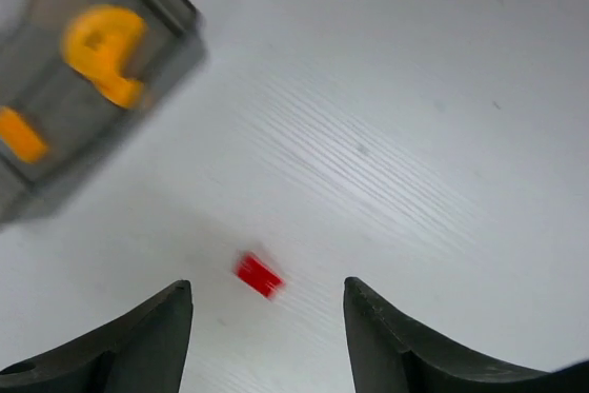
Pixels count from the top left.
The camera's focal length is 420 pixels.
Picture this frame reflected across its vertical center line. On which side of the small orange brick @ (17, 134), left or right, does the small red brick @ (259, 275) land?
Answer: Left
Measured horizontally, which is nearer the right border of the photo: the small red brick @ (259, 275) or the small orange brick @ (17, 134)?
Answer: The small red brick
